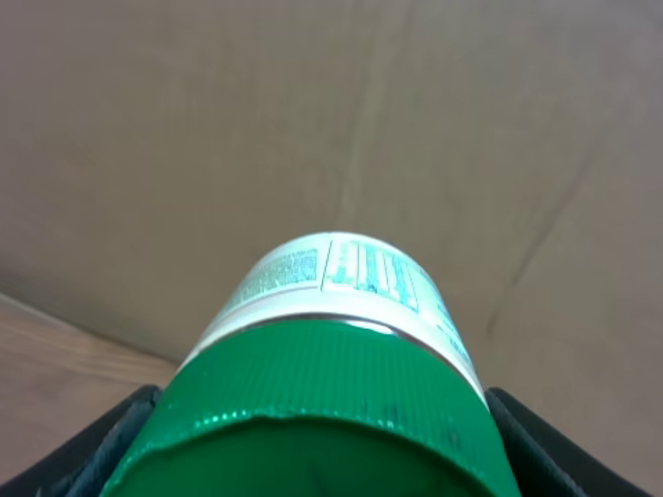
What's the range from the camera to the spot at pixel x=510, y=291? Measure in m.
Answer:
around 0.343 m
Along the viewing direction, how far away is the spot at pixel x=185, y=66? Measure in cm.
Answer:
around 30.7 cm
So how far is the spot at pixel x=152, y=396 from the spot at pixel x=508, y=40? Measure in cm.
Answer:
around 25.3 cm
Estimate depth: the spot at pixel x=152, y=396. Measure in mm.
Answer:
around 85 mm
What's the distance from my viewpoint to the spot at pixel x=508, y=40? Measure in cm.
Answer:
around 24.6 cm
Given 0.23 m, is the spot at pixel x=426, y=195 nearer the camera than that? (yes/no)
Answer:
no
